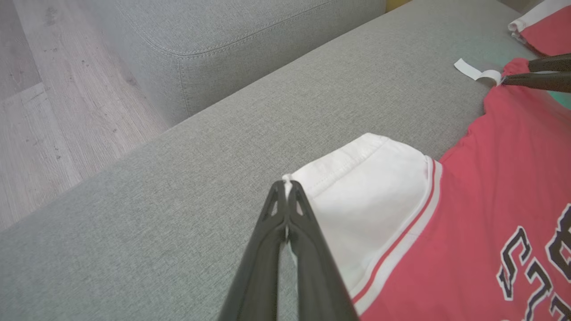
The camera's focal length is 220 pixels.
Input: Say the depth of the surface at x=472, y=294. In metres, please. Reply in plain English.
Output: The z-distance from the camera to the surface at x=472, y=294 is 0.154 metres.
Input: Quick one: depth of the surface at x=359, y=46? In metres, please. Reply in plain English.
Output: The surface at x=359, y=46 lies at roughly 0.298 metres from the camera.
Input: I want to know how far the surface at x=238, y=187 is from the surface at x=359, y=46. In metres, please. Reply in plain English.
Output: The vector from the surface at x=238, y=187 to the surface at x=359, y=46 has a length of 0.259 metres.
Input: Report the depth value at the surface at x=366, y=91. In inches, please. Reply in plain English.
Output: The surface at x=366, y=91 is at a depth of 9.8 inches.
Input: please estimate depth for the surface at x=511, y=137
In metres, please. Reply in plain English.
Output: The surface at x=511, y=137 sits 0.214 metres from the camera.
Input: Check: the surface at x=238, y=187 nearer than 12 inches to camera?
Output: yes
